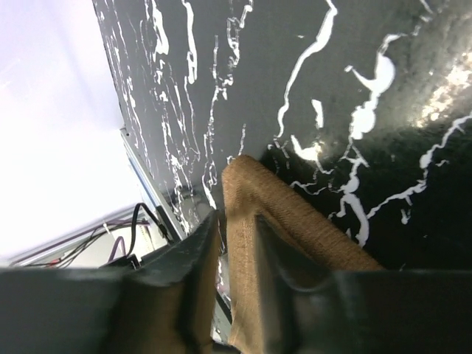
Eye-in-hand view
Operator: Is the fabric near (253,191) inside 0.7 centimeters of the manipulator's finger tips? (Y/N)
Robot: N.
